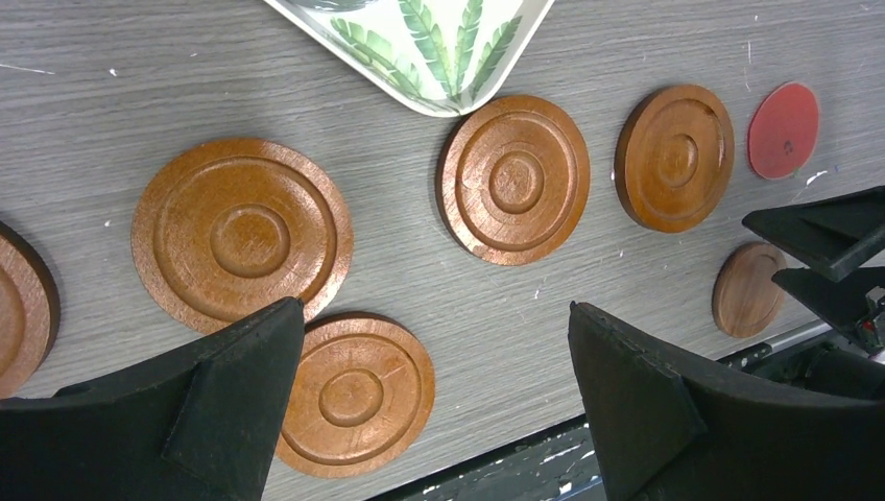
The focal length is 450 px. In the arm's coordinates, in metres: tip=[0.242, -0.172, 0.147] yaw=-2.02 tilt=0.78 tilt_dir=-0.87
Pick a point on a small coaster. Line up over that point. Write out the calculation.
Small coaster: at (674, 156)
Where the gripper would land: (355, 246)
Error right in the picture ≈ 0.241 m
Error up in the picture ≈ 0.056 m
Picture right, in the arm's axes = (cos(yaw), sin(yaw)) = (cos(-2.02), sin(-2.02)) = (-0.434, -0.901)
Picture up, in the arm's axes = (-sin(yaw), cos(yaw)) = (0.901, -0.434)
Move = error right × picture right + error up × picture up = 0.241 × (-0.434, -0.901) + 0.056 × (0.901, -0.434) = (-0.054, -0.241) m
Goal = tip + move = (0.242, -0.172) + (-0.054, -0.241) = (0.188, -0.413) m
Length of the move = √((-0.054)² + (-0.241)²) = 0.247 m
Lined up before the move (within 0.02 m)? 0.247 ≥ 0.02, so no
